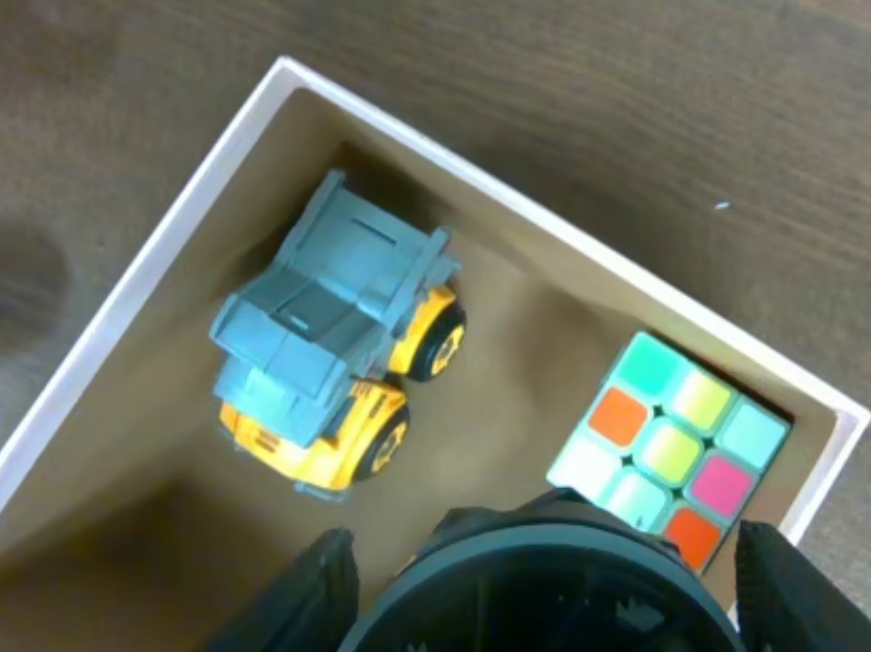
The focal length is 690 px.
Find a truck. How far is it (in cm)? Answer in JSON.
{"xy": [344, 321], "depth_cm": 21.4}
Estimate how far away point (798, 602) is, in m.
0.07
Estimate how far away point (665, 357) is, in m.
0.22
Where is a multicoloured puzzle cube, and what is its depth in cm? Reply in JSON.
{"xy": [667, 454], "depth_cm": 21.6}
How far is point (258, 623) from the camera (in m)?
0.07
